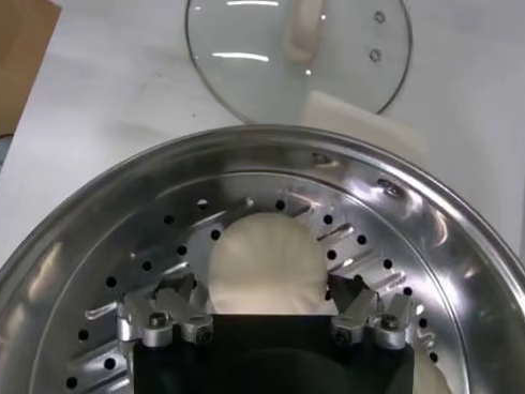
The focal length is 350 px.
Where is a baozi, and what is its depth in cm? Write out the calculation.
Position in the image: (263, 262)
Opposite edges: (208, 263), (327, 263)
Size in pixels = 327 − 208 = 119 px
Physical size ≈ 8.1 cm
Depth = focal length × physical size ÷ size in pixels = 350 × 8.1 ÷ 119 = 23.8 cm
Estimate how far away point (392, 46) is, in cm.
44.7
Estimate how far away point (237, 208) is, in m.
0.24
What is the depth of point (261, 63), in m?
0.43
